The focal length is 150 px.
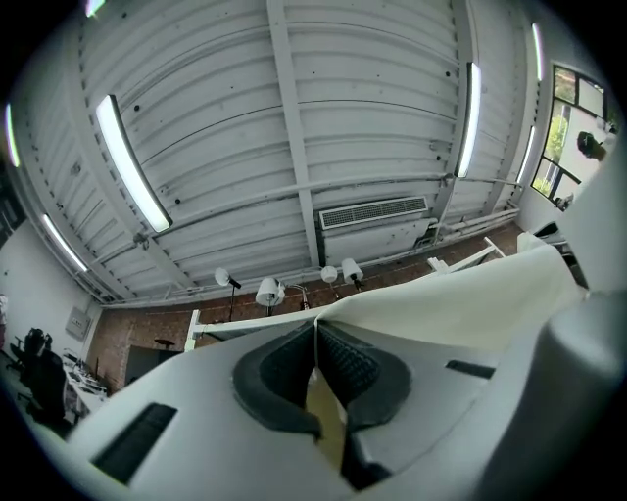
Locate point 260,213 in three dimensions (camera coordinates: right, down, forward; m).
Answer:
(-0.563, -0.379, 1.470)

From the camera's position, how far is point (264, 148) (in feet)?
3.442

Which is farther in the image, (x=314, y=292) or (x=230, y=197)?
(x=314, y=292)

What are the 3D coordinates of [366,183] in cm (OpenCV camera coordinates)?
(55.8, -70.6, 144.1)

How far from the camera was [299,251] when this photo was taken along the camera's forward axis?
1934 mm

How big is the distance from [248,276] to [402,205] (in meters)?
2.199

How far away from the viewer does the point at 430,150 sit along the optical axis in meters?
1.218

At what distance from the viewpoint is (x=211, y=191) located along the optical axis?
1.180 meters

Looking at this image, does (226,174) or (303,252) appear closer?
(226,174)

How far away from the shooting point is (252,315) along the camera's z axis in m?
1.563

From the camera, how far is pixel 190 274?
6.044 ft

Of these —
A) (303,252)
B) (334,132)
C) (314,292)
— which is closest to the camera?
(334,132)

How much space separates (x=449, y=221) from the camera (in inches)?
80.78

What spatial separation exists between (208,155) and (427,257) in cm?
282.4

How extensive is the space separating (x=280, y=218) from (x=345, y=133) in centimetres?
103.8

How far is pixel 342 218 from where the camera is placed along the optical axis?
1.362 metres

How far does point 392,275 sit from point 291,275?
1257mm

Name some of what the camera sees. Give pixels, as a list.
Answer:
- cloth (460, 299)
